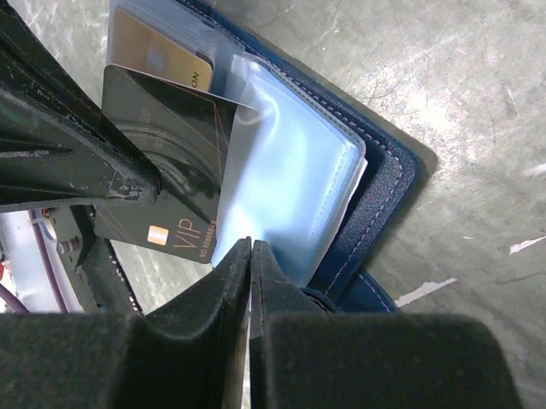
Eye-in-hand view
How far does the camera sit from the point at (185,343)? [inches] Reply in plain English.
The distance from the camera to the point at (185,343) is 1.7 in.
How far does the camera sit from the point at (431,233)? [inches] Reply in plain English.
The distance from the camera to the point at (431,233) is 4.2 in.
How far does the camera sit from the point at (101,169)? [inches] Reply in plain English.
The distance from the camera to the point at (101,169) is 5.7 in.
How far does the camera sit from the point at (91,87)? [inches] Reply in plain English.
The distance from the camera to the point at (91,87) is 9.8 in.
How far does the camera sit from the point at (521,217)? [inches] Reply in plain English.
The distance from the camera to the point at (521,217) is 3.5 in.
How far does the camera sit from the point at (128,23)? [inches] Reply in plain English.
The distance from the camera to the point at (128,23) is 5.8 in.
